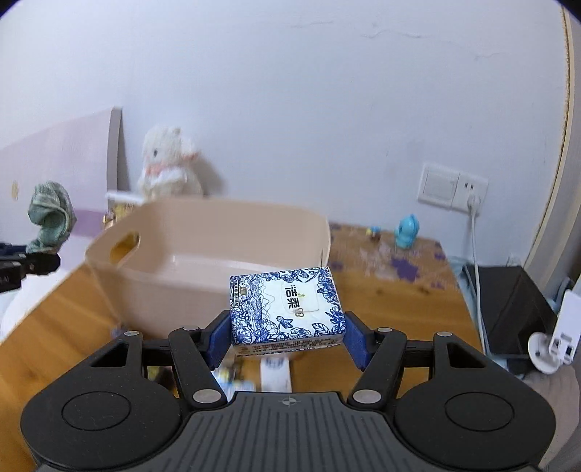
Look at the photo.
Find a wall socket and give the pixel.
(468, 189)

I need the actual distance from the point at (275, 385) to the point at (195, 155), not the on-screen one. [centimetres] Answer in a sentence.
The distance is about 48.4 cm.

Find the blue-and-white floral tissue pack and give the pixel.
(287, 305)

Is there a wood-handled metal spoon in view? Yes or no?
no

